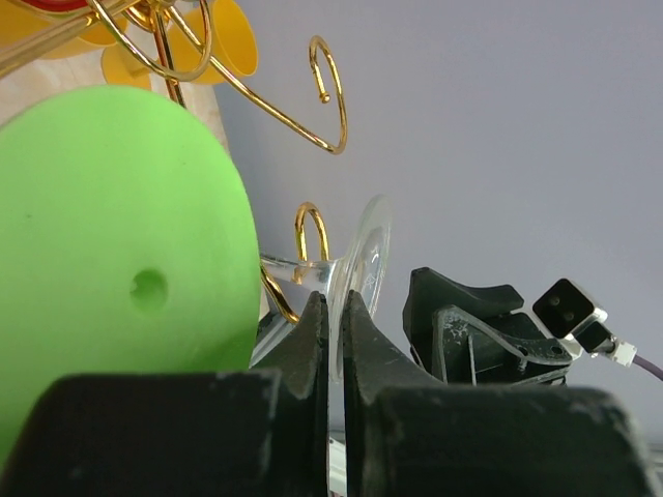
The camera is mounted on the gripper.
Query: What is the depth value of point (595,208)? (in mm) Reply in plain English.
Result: The z-distance from the camera to point (595,208) is 600 millimetres.
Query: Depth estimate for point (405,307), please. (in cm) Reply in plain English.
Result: Point (405,307) has a depth from the camera of 31.0 centimetres.
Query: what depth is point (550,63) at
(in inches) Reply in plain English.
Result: In camera coordinates, point (550,63) has a depth of 22.2 inches.
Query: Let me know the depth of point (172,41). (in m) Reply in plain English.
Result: Along the camera's viewing axis, point (172,41) is 0.443 metres out.
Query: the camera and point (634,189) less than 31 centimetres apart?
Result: Nope.
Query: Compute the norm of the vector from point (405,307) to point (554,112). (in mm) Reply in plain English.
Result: In the real scene, point (405,307) and point (554,112) are separated by 447 millimetres, point to point.
